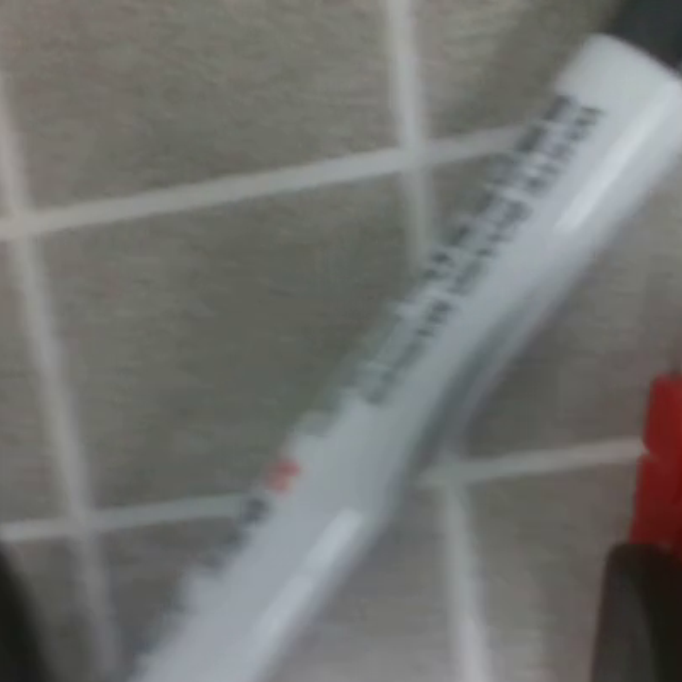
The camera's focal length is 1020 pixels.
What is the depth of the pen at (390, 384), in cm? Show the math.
True size ≈ 1.4 cm
Opposite edges: (354, 357), (449, 429)
Apparent size = √((449 − 354)² + (429 − 357)²) = 119 px
Distance from the camera = focal length × true size ÷ apparent size = 1020 × 1.4 ÷ 119 = 12.0 cm
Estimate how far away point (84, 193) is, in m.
0.130
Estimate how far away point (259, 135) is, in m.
0.126
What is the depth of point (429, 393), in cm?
11.7
